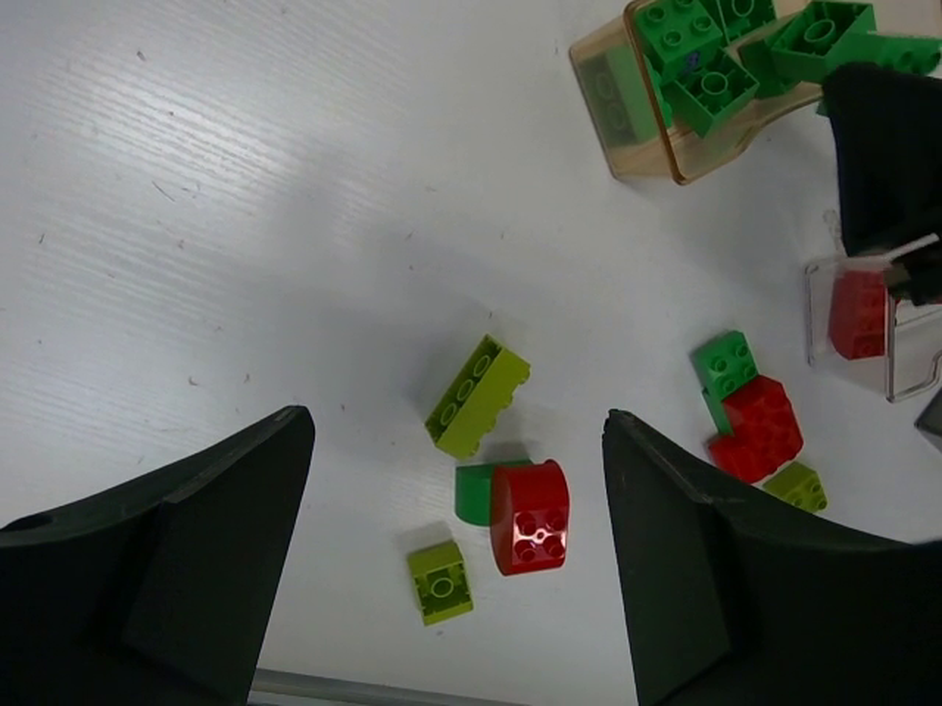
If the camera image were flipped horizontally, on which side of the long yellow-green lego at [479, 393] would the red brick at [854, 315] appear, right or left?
left
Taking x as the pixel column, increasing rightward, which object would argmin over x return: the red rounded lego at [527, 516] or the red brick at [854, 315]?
the red rounded lego
